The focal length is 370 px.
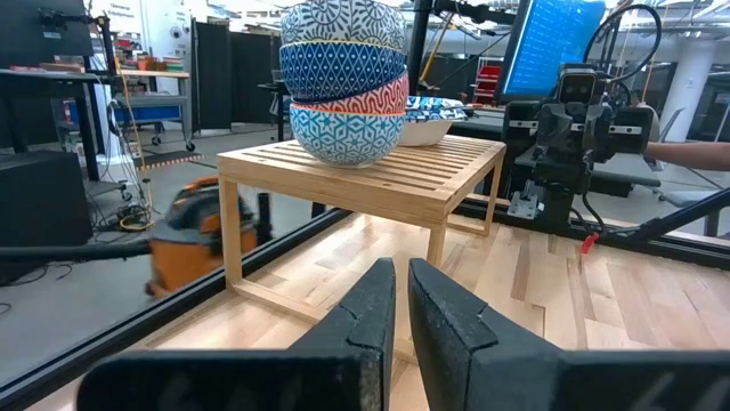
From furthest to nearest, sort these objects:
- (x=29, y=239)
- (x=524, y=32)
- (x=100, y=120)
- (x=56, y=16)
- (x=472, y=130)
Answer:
1. (x=100, y=120)
2. (x=56, y=16)
3. (x=29, y=239)
4. (x=472, y=130)
5. (x=524, y=32)

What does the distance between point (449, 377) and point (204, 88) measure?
5.578 m

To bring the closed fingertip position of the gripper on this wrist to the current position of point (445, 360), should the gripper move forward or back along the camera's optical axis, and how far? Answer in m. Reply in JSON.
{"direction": "back", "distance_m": 0.040}

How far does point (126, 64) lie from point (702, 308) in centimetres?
471.2

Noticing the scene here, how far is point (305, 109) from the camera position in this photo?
1.083 feet

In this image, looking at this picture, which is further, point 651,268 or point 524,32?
point 524,32

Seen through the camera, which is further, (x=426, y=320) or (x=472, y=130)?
(x=472, y=130)

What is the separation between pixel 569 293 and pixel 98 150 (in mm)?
3575

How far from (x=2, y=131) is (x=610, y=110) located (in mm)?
3183

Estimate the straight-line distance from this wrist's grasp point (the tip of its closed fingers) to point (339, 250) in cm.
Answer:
46.1

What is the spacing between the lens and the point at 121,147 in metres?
3.134

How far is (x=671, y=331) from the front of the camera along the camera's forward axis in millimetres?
424

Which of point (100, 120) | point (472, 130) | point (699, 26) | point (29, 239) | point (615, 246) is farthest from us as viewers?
point (699, 26)

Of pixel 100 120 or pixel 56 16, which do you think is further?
pixel 100 120

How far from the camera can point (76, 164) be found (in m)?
2.112

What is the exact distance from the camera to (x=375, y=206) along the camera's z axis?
31.7 centimetres

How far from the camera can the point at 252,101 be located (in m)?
5.433

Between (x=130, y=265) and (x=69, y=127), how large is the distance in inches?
64.50

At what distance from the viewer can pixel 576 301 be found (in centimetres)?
47.1

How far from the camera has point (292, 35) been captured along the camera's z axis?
12.38 inches

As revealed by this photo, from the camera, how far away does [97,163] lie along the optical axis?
2.966 metres

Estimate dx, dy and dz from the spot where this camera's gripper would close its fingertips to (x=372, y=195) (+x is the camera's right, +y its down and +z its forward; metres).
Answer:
(-0.007, -0.031, 0.206)

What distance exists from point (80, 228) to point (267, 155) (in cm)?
240.3

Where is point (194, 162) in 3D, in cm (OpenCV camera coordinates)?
(-190.1, -51.2, 402.7)

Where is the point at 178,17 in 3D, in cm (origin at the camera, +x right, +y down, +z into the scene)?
(-244.0, -246.4, 470.3)

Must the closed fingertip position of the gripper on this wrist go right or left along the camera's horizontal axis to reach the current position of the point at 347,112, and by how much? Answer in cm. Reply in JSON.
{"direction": "left", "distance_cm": 2.8}

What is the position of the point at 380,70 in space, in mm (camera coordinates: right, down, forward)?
(10, -119, 316)
